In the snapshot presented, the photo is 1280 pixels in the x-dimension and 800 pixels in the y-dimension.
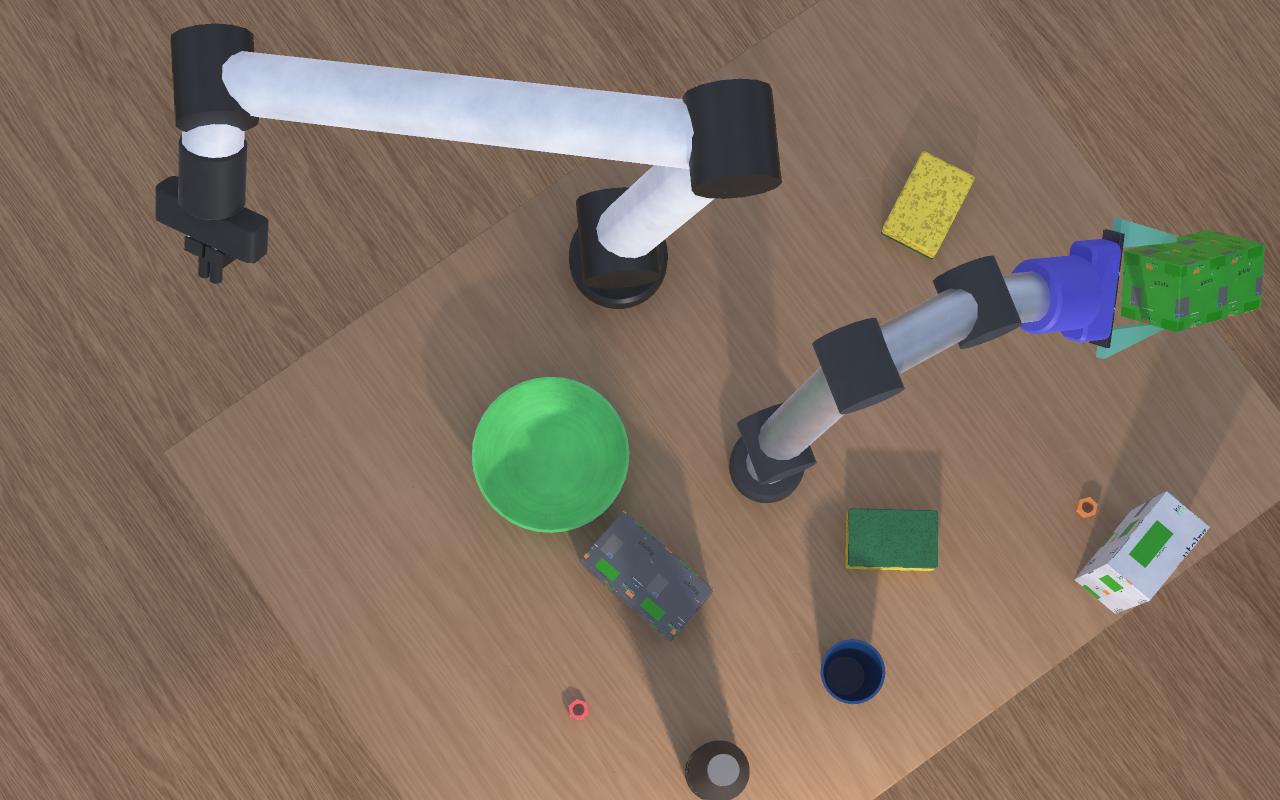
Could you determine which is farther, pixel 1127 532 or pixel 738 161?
pixel 1127 532

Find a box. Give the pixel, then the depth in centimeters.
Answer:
[1192,280], 221.8 centimeters

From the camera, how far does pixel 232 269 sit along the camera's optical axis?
3443 millimetres

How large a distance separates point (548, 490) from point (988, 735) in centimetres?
110.5

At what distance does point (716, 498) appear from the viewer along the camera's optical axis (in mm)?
2494

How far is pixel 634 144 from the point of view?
6.905ft

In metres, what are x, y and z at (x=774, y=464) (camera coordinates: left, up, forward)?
(-0.132, -0.063, 2.303)

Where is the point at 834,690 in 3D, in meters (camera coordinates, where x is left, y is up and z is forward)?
(-0.204, -0.304, 2.458)

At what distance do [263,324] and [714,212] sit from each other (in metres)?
1.09

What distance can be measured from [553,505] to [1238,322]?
1384 millimetres

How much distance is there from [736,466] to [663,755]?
31.1 centimetres

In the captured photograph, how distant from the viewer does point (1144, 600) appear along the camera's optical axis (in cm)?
233.0

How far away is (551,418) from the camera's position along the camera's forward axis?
98.48 inches

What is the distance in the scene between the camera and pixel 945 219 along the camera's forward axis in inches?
99.28

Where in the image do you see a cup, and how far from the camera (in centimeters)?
(852, 671), 246.1 centimeters

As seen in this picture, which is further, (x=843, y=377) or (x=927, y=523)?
(x=927, y=523)

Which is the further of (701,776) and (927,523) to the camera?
(927,523)

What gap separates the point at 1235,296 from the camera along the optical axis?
2263mm

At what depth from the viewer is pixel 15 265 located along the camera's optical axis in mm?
3441
